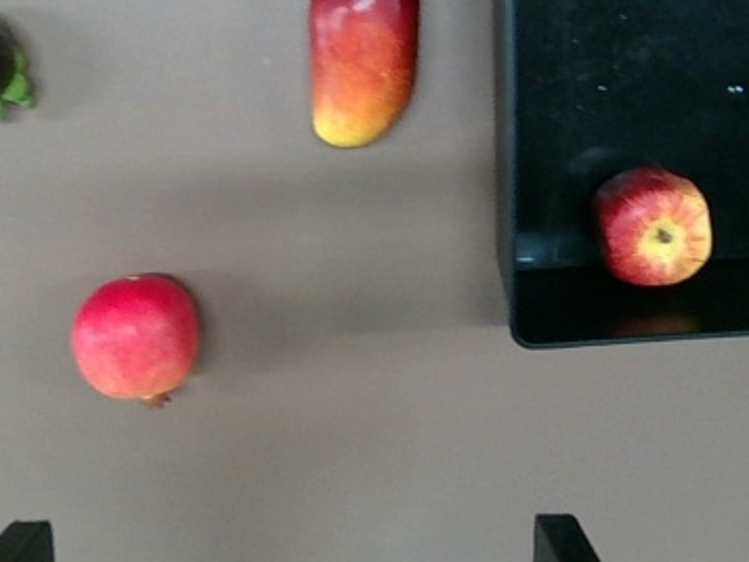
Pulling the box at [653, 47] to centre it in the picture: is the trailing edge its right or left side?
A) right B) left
A
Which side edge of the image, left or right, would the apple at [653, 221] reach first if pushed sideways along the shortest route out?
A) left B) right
B
